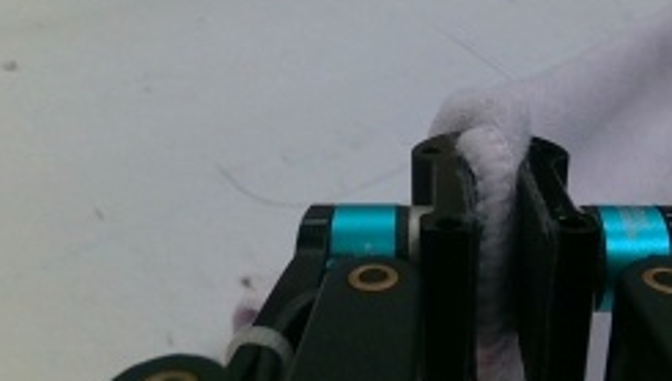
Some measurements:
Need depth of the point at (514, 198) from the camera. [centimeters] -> It's roughly 9.4 centimeters from the lens.
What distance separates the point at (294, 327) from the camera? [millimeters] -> The camera is 76 millimeters from the point at (294, 327).
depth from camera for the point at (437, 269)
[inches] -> Estimated at 3.2 inches.
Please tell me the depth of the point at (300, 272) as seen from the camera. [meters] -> I'd estimate 0.084 meters.
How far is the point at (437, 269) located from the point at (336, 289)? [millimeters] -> Straight line: 17 millimeters.
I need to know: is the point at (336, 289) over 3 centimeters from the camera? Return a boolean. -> True
